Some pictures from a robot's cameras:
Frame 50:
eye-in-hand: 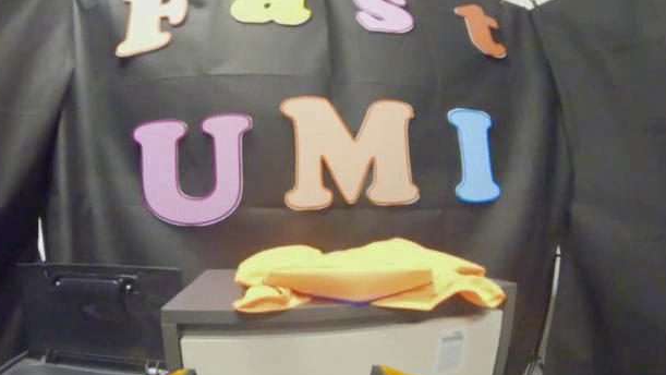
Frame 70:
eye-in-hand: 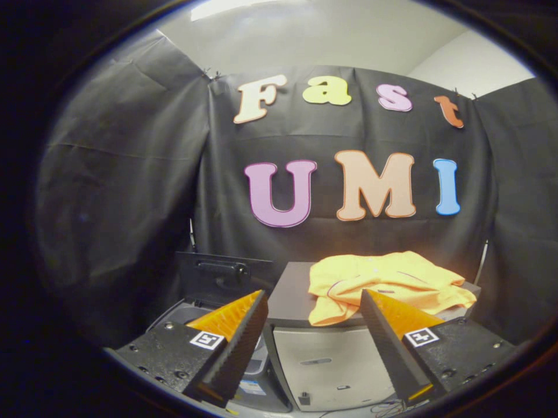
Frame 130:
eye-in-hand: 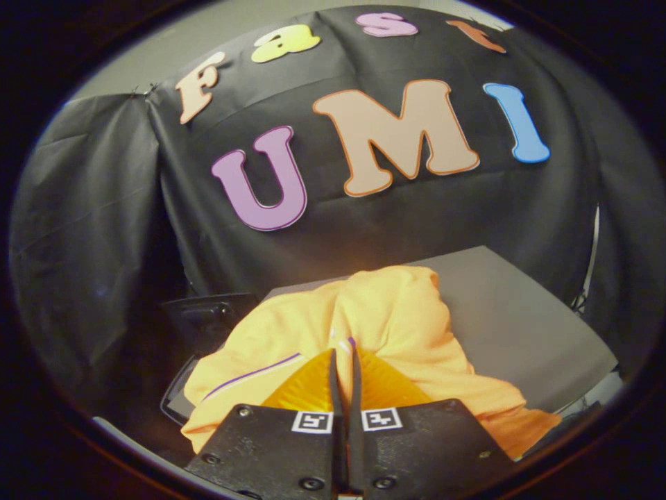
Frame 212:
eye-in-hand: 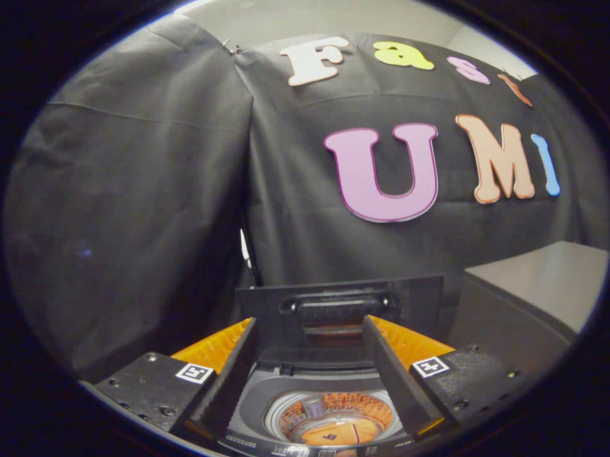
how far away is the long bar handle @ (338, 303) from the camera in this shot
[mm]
The distance between the lens and the long bar handle @ (338, 303) is 288 millimetres.

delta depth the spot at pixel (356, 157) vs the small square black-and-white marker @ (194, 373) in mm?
The front-to-back separation from the small square black-and-white marker @ (194, 373) back to the spot at pixel (356, 157) is 467 millimetres.

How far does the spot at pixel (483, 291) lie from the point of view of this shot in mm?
From the lens, the spot at pixel (483, 291) is about 205 millimetres away.

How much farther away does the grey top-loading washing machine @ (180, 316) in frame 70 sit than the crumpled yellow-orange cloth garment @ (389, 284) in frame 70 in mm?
From the camera, the grey top-loading washing machine @ (180, 316) in frame 70 is more distant than the crumpled yellow-orange cloth garment @ (389, 284) in frame 70 by 287 millimetres.

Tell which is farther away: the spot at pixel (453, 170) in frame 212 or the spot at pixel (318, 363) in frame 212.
Seen from the camera, of the spot at pixel (453, 170) in frame 212 and the spot at pixel (318, 363) in frame 212 the further one is the spot at pixel (453, 170) in frame 212.

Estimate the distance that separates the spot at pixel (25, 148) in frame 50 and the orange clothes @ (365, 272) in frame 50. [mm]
A string stretched from the spot at pixel (25, 148) in frame 50 to the orange clothes @ (365, 272) in frame 50 would measure 810 millimetres.

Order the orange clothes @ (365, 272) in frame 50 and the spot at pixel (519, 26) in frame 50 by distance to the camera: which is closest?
In the comparison between the orange clothes @ (365, 272) in frame 50 and the spot at pixel (519, 26) in frame 50, the closer to the camera is the orange clothes @ (365, 272) in frame 50.

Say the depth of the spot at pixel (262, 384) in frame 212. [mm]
The estimated depth of the spot at pixel (262, 384) in frame 212 from the camera is 294 millimetres.

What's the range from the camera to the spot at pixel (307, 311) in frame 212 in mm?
From the lens, the spot at pixel (307, 311) in frame 212 is about 302 millimetres away.

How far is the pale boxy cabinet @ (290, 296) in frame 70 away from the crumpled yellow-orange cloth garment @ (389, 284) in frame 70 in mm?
distance from the pale boxy cabinet @ (290, 296) in frame 70 to the crumpled yellow-orange cloth garment @ (389, 284) in frame 70 is roughly 162 millimetres

